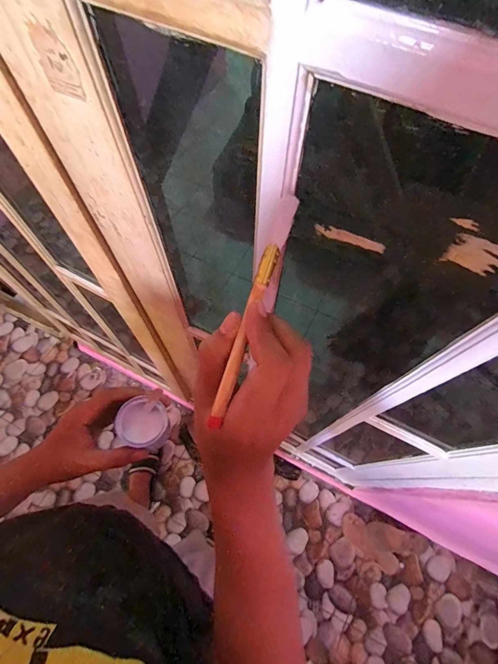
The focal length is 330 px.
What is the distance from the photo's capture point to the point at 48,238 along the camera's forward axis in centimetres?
174.7

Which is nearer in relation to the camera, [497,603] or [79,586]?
[79,586]

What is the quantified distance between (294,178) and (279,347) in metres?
0.124

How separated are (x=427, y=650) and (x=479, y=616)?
223mm

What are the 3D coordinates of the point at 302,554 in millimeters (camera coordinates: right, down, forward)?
(198, 828, 1210)

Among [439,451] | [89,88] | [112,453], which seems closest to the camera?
[89,88]

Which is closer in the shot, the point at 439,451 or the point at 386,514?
the point at 439,451

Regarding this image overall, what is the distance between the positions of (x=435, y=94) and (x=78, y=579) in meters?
0.547

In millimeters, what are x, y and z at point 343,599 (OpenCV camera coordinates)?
(338, 957, 1165)

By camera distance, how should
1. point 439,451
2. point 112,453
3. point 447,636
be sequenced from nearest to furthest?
point 112,453
point 439,451
point 447,636

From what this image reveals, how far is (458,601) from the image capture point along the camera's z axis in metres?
1.172

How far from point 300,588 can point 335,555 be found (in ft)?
0.557

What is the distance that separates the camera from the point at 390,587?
3.871 feet

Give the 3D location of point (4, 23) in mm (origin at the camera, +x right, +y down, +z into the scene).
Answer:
(-175, -221, 234)

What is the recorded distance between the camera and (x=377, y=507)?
4.031 ft

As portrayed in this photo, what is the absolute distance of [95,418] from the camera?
374 millimetres

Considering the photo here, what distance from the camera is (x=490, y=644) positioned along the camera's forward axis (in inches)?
43.82

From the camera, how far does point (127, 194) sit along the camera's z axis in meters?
0.336

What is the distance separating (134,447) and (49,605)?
199 mm

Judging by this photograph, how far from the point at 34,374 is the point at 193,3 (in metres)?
1.731

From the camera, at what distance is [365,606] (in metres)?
1.161

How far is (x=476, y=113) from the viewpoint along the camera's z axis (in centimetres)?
15.1

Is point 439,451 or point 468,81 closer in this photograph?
point 468,81
